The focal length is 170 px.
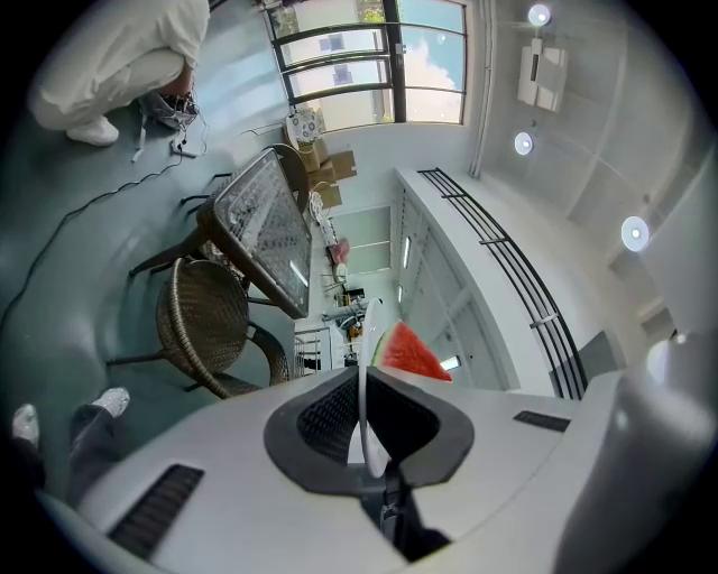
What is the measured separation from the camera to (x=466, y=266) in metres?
1.903

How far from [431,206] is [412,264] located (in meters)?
2.112

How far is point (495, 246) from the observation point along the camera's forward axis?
2.187 meters

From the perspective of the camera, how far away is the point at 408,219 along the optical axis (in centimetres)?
435.9

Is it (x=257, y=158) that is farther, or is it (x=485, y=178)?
(x=485, y=178)

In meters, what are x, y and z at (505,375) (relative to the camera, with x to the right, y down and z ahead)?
(1.809, 1.124, 1.576)

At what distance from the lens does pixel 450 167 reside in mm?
3617

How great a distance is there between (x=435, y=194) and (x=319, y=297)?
3.261 m

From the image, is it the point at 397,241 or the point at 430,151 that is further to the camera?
the point at 397,241

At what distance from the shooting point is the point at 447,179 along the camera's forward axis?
337.7 cm

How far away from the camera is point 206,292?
0.458 metres

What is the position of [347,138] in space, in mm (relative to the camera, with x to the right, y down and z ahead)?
(-285, -3232, 3024)

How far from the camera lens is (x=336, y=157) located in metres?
3.175

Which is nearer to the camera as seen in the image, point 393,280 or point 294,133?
point 294,133

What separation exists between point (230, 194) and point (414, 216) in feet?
13.838

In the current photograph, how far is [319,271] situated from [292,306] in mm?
3526

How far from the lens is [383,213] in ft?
15.623
